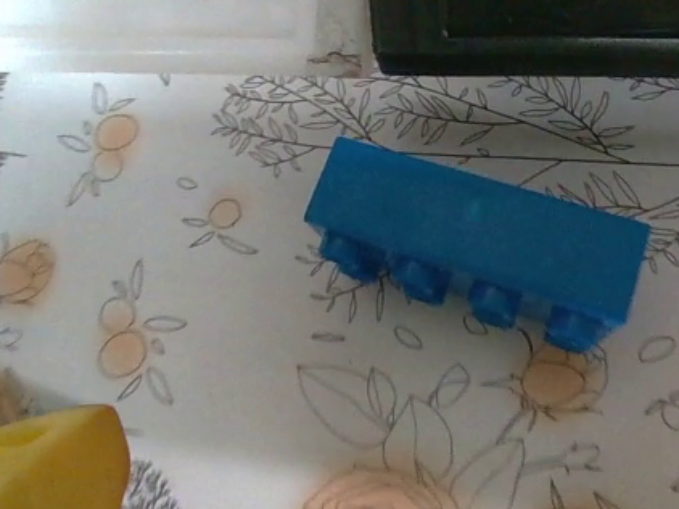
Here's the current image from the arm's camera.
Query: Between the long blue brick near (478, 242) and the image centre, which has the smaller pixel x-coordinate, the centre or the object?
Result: the centre
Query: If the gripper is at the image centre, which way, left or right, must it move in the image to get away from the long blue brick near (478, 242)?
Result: left
